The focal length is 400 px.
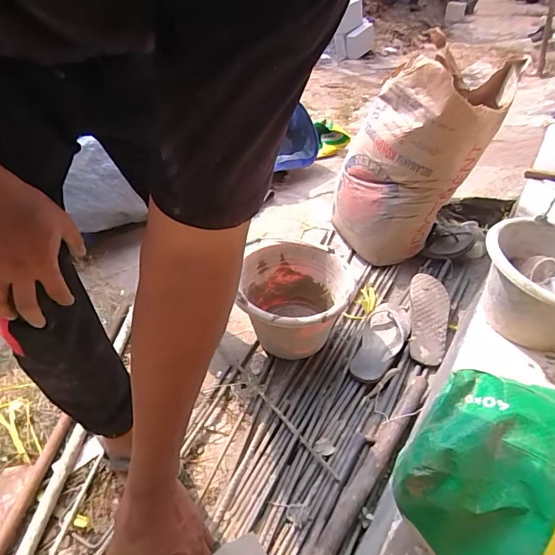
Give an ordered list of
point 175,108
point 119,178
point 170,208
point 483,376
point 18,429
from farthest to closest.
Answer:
point 119,178 > point 18,429 > point 483,376 > point 170,208 > point 175,108

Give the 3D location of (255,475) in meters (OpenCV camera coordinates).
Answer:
(-0.041, 0.372, 0.759)

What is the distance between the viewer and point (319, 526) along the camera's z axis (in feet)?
2.272

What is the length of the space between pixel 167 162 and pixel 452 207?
3.877ft

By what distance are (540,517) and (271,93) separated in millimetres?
363

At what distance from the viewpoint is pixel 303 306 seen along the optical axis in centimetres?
103.9

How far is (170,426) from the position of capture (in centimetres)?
37.1

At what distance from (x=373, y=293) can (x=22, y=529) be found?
910 millimetres

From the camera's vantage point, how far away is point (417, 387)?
850 millimetres

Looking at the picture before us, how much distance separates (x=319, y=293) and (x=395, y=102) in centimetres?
49.7

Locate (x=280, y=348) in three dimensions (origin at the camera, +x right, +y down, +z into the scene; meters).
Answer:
(0.008, 0.162, 0.918)

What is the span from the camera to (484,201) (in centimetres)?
126.9

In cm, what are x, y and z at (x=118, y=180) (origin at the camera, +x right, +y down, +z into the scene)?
(-46.7, -28.6, 118.7)

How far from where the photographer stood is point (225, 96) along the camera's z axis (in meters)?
0.233

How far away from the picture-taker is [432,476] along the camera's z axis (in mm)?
329

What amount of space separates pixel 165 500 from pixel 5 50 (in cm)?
41.6

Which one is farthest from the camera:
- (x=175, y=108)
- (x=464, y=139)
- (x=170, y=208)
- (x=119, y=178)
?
(x=119, y=178)

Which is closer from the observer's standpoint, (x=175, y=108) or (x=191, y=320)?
(x=175, y=108)

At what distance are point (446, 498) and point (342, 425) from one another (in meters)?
0.537

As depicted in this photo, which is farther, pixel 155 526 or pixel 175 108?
pixel 155 526

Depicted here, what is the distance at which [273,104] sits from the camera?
248 millimetres

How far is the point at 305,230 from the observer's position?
135.3cm

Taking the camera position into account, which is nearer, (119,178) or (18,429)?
(18,429)
